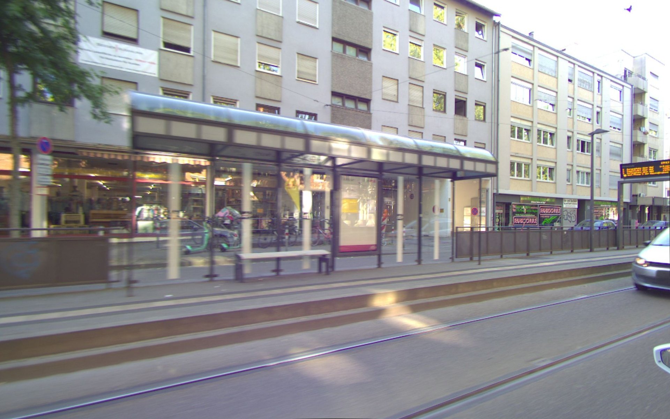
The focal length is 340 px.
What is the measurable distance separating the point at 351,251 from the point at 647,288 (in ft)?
21.0

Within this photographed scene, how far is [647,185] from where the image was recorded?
127 feet

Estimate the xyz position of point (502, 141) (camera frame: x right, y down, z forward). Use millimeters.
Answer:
(12112, -4939, 25238)

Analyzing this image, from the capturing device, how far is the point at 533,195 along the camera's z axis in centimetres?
2754

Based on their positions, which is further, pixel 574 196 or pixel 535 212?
pixel 574 196

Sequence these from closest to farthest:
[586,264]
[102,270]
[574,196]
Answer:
[102,270] < [586,264] < [574,196]

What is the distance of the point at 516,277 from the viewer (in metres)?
7.20

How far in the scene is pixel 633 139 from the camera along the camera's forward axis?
122 ft

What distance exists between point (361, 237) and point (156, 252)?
687cm

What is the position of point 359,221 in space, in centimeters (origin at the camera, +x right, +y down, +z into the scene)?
(51, 21, 806)

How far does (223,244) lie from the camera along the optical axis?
11939mm

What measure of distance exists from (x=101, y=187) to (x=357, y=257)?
3262 centimetres

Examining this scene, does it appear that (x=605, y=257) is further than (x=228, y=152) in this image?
Yes

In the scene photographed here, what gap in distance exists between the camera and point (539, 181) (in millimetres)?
27926

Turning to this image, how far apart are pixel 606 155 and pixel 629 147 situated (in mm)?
7757

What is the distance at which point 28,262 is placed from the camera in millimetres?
5077

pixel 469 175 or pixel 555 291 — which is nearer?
pixel 555 291

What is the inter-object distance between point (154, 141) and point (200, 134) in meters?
1.48

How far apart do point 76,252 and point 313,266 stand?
4.32m

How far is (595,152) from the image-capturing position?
32.8m

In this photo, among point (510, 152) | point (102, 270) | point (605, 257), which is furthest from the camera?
point (510, 152)

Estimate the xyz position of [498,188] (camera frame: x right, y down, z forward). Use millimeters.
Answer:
(11700, -1672, 24917)

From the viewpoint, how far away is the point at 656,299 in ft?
20.9
